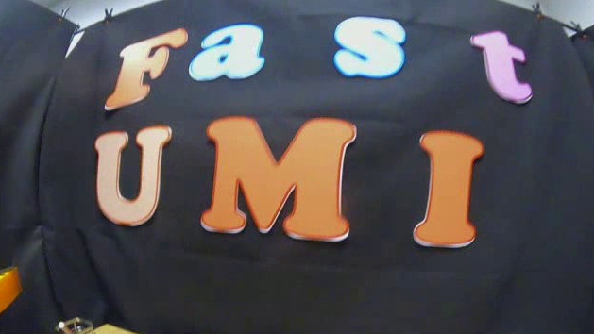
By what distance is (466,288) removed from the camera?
22.10 inches

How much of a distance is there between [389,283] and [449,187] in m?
0.271

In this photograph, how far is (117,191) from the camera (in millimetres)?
788

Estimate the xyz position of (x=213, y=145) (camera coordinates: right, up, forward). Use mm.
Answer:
(-200, 67, 752)

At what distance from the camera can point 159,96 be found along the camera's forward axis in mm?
821

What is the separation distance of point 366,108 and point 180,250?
58.3 centimetres

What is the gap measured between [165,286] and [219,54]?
28.62 inches

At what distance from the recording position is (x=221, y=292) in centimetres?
66.7

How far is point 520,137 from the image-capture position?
612mm

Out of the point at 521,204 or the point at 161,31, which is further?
the point at 161,31

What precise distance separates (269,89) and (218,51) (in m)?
0.229

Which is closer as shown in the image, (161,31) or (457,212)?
(457,212)

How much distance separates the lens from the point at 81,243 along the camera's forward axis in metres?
0.781

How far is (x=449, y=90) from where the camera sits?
2.163ft

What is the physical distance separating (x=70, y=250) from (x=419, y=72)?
1141 mm

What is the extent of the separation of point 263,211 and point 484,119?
57.0cm

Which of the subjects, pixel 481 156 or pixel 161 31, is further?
pixel 161 31

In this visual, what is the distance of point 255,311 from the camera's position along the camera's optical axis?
0.639 m

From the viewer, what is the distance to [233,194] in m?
0.706

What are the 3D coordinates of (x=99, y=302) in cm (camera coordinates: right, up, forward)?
(-64.8, -44.3, 76.4)

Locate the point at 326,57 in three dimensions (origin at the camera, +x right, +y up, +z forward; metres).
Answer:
(0.070, 0.317, 0.736)
